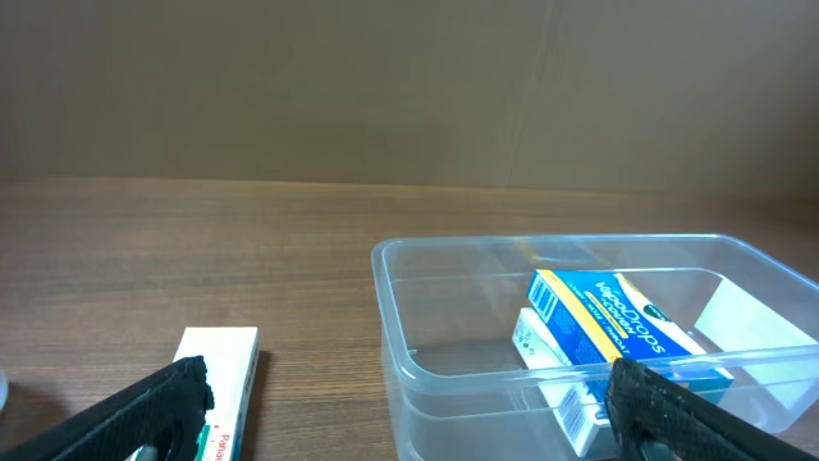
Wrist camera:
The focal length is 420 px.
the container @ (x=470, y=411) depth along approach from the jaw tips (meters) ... 0.079
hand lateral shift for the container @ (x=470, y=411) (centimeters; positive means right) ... 3.1
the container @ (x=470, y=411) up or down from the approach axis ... down
